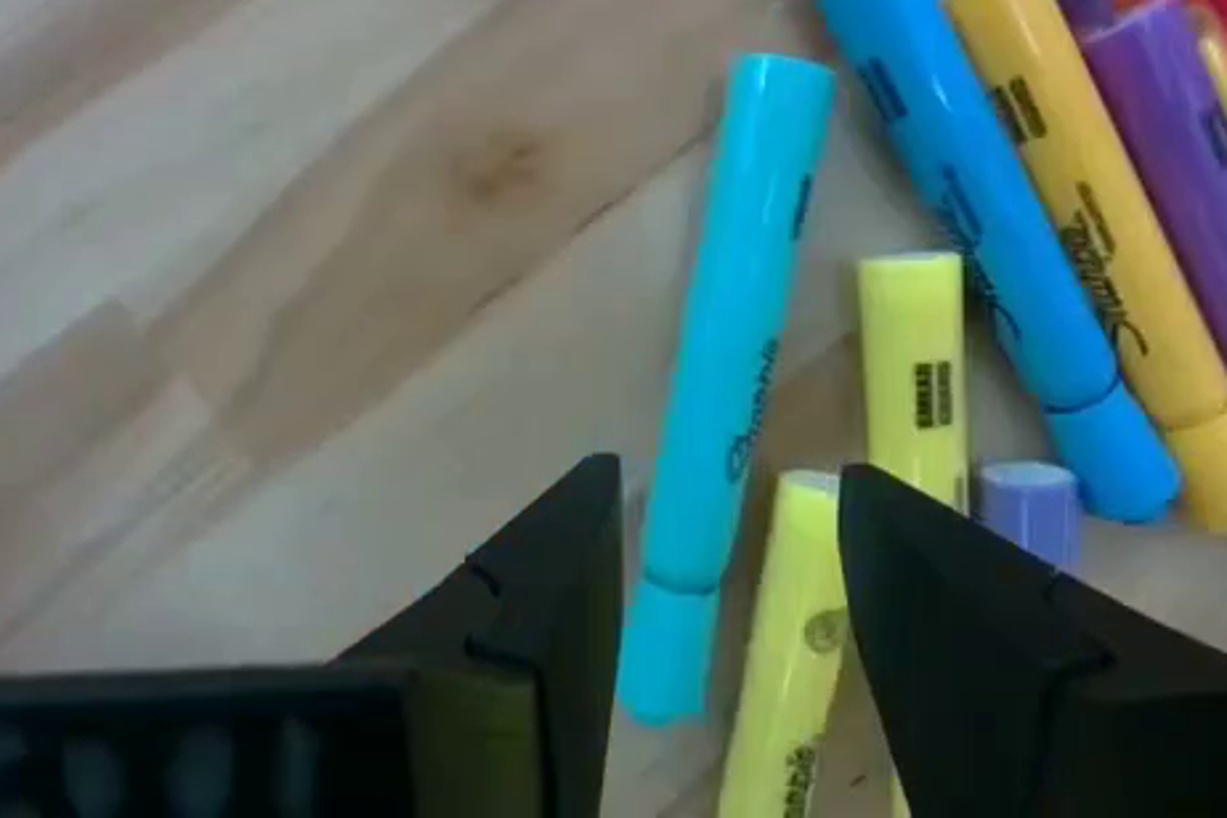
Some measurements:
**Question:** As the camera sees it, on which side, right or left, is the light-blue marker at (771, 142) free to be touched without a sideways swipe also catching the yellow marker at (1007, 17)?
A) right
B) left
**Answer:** B

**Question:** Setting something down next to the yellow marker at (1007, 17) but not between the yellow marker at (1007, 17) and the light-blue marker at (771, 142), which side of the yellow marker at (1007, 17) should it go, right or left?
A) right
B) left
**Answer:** A

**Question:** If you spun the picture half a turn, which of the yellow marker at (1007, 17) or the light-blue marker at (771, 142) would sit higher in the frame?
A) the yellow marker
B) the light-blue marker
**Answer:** B

